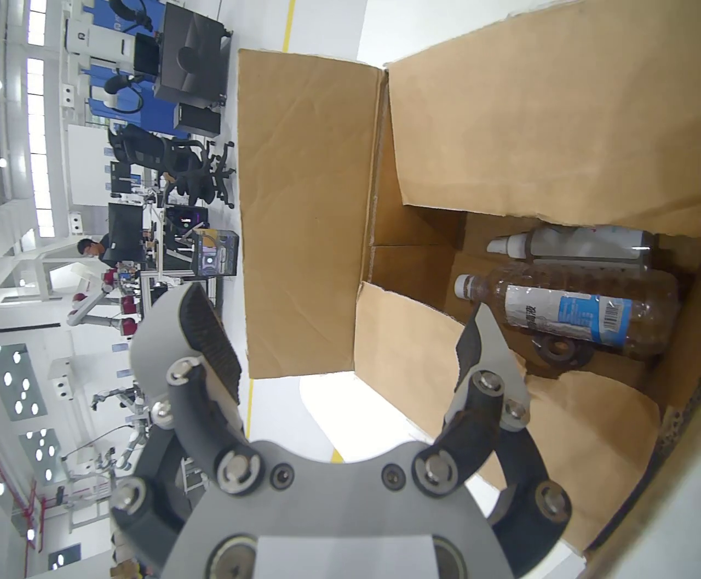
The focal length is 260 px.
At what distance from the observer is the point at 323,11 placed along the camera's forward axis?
148.5 cm

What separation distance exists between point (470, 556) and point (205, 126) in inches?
155.68

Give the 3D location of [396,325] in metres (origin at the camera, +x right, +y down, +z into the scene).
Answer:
(0.054, 0.032, 0.256)

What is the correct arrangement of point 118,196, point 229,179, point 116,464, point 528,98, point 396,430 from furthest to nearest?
point 118,196
point 116,464
point 229,179
point 396,430
point 528,98

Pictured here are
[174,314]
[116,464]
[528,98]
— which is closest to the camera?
[174,314]

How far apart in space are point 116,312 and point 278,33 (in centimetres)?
381.7

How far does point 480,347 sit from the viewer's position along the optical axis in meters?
0.094

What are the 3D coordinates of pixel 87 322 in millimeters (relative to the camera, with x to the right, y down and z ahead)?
(-3042, 355, 2967)

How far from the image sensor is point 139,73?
2.585m

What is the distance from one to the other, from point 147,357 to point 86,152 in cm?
648.1

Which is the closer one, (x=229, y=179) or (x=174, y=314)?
(x=174, y=314)

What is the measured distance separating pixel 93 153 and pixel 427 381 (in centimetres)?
647.1

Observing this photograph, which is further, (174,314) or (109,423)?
(109,423)

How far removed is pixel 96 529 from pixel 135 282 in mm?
4616

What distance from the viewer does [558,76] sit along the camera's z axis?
0.146m

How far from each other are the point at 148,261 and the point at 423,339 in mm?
3457

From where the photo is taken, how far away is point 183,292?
9.5 centimetres

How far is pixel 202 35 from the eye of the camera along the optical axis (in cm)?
250.7

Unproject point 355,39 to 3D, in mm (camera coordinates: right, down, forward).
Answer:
(78, -1330, 1304)

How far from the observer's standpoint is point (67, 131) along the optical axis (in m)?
3.930

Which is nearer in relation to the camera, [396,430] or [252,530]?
[252,530]

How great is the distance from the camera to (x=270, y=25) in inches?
78.74

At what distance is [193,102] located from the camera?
2.871 meters
